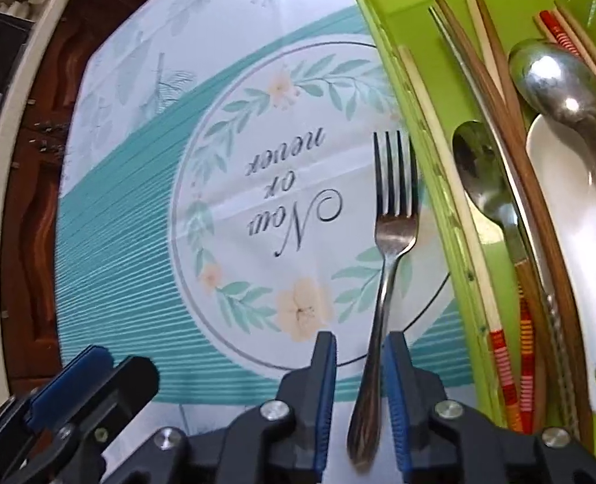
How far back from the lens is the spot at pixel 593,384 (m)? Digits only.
0.078
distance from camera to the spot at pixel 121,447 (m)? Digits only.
0.261
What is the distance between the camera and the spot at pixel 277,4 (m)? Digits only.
0.230
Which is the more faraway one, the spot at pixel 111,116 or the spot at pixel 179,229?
spot at pixel 111,116
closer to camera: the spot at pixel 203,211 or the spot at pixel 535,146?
spot at pixel 535,146
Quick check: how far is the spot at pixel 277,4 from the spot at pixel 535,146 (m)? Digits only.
0.218
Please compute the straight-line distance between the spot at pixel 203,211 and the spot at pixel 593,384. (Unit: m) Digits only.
0.227
